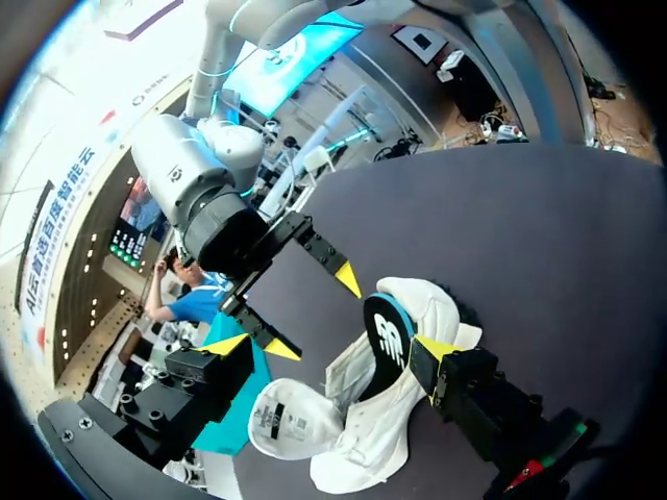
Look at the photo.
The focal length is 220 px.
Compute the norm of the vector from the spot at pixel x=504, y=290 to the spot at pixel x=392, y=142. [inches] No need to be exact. 115 in.
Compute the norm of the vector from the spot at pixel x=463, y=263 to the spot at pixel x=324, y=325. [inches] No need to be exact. 11 in.
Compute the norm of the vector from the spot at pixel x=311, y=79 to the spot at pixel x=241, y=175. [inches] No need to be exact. 149 in.
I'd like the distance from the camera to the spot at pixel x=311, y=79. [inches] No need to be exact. 112 in.
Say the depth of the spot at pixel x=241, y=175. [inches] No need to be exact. 12 in.
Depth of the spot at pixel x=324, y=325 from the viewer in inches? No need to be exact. 16 in.
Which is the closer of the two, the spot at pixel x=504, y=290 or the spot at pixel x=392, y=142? The spot at pixel x=504, y=290.
